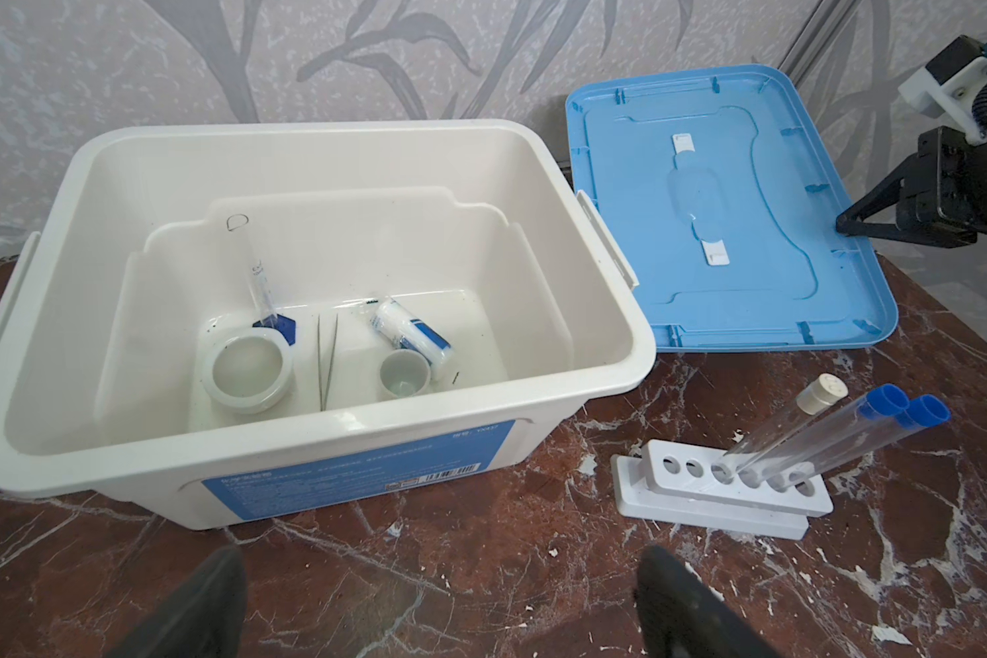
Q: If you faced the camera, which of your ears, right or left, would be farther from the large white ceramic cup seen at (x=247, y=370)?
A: Left
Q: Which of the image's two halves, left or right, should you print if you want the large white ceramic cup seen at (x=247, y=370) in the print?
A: Left
